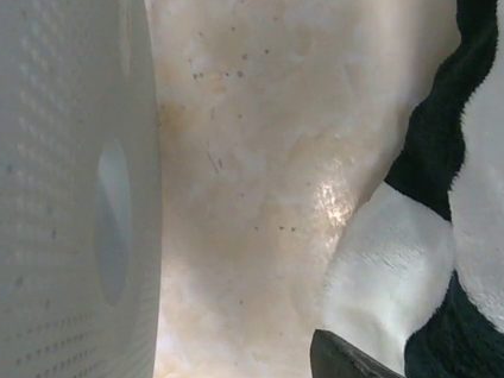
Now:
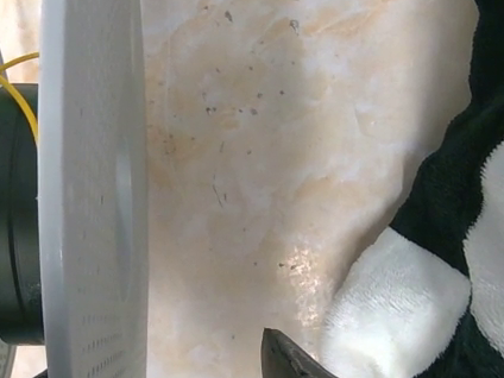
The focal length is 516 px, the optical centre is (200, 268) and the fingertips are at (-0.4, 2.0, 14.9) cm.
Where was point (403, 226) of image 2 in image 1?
[396, 180]
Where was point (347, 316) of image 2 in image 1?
[344, 276]
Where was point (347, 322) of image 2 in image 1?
[344, 282]
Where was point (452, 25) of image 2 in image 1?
out of view
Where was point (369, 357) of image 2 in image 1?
[370, 315]
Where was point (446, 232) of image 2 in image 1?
[435, 183]
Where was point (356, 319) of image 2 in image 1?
[352, 278]
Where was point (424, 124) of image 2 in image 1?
[415, 69]
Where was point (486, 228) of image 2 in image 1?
[467, 177]
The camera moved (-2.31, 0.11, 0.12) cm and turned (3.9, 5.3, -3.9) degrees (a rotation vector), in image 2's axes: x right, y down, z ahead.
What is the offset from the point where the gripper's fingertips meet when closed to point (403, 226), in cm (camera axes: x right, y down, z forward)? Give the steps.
Same point in image 1: (396, 180)
Lens distortion: small
Without the rotation = (396, 180) rotated by (-3.9, -5.3, 3.9) degrees = (346, 229)
Parallax in x = 346 - 403 = -57 px
Pixels from centre = 346 - 200 = 146 px
Depth = (focal length * move right - pixels from centre * move ahead) / parallax = (516 * (-2.31) - 146 * 0.12) / (-57) = (-1191.96 - 17.52) / (-57) = -1209.48 / (-57) = 21.2 cm
Right of the camera = (x - centre x) * depth / focal length = (403 - 200) * 21.2 / 516 = 8.3 cm
Down from the camera = (y - centre y) * depth / focal length = (226 - 268) * 21.2 / 516 = -1.7 cm
Offset = (right, down, depth) - fingertips = (8.3, -1.7, 21.2) - (-0.4, 2.0, 14.9) = (8.7, -3.7, 6.3) cm
Between the fingers? no
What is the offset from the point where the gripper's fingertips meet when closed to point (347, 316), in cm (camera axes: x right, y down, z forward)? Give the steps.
Same point in image 1: (344, 276)
Lens distortion: small
Without the rotation = (344, 276) rotated by (-3.9, -5.3, 3.9) degrees = (292, 319)
Parallax in x = 292 - 347 = -55 px
Pixels from centre = 292 - 200 = 92 px
Depth = (focal length * move right - pixels from centre * move ahead) / parallax = (516 * (-2.31) - 92 * 0.12) / (-55) = (-1191.96 - 11.04) / (-55) = -1203 / (-55) = 21.9 cm
Right of the camera = (x - centre x) * depth / focal length = (347 - 200) * 21.9 / 516 = 6.2 cm
Down from the camera = (y - centre y) * depth / focal length = (316 - 268) * 21.9 / 516 = 2.0 cm
Offset = (right, down, depth) - fingertips = (6.2, 2.0, 21.9) - (-0.4, 2.0, 14.9) = (6.6, 0.0, 7.0) cm
Between the fingers? no
